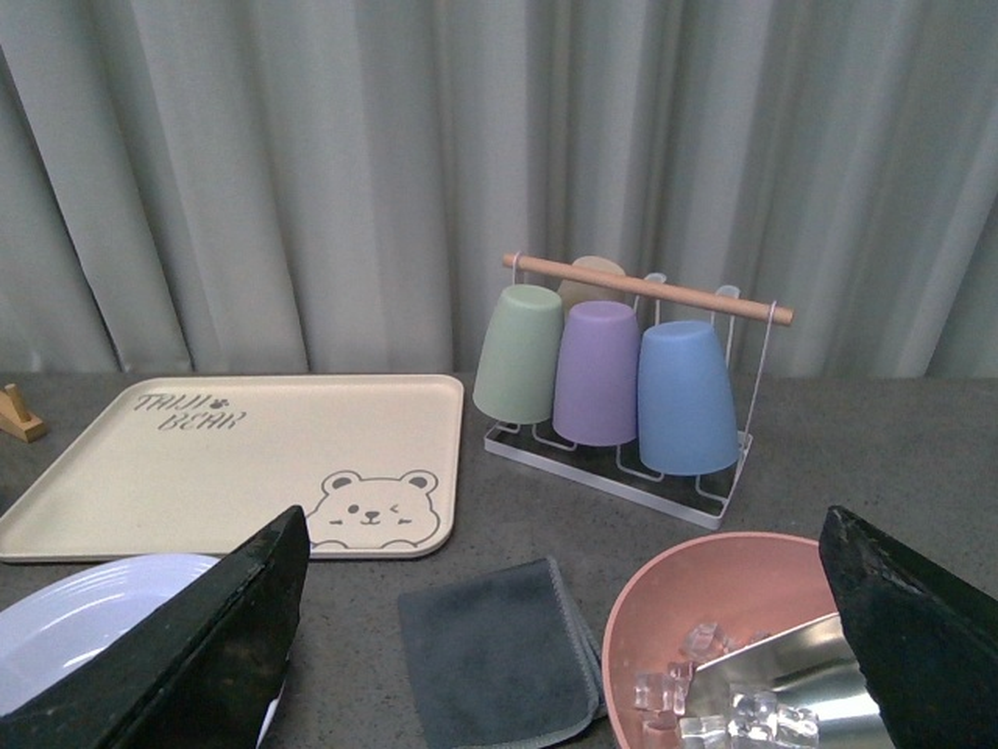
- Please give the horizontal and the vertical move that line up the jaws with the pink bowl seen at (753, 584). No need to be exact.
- right by 6 inches, then down by 9 inches
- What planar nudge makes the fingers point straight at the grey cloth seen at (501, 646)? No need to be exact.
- left by 0 inches, then down by 12 inches
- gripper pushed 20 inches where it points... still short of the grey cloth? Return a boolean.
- false
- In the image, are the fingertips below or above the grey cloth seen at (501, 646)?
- above
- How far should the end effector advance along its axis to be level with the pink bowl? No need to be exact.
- 8 inches
